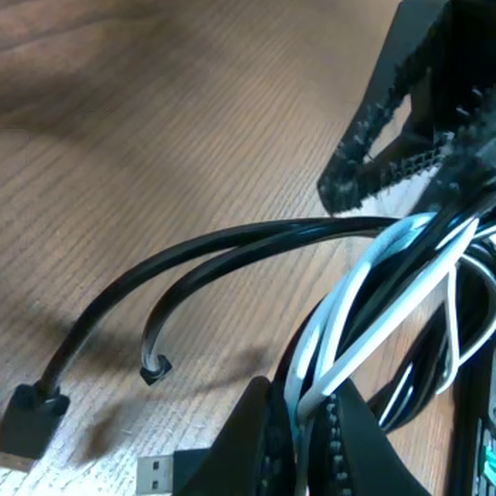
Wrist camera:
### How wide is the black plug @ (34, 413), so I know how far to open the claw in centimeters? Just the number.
1.6

